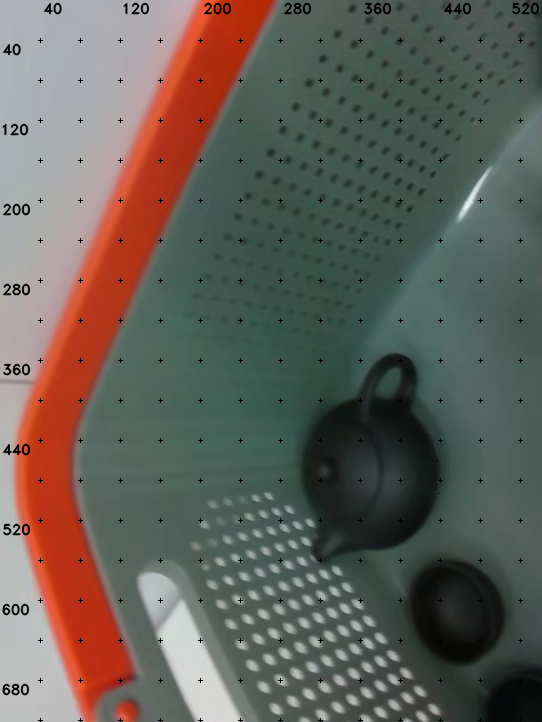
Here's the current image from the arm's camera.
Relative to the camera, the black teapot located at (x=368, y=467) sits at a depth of 34.8 centimetres.
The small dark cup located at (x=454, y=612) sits 35.2 centimetres from the camera.
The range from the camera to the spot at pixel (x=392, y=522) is 35.5 centimetres.
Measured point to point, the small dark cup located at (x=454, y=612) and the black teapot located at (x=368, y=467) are 8.6 centimetres apart.
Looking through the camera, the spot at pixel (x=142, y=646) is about 27.9 centimetres away.
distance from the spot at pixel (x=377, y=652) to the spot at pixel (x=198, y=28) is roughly 29.4 centimetres
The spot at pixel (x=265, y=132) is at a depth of 27.9 centimetres.
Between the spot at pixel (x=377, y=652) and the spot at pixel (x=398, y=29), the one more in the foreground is the spot at pixel (x=398, y=29).
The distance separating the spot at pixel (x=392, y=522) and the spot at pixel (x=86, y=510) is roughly 15.4 centimetres.
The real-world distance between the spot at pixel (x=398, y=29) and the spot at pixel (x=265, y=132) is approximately 6.9 centimetres.
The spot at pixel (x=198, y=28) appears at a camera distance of 24.4 centimetres.
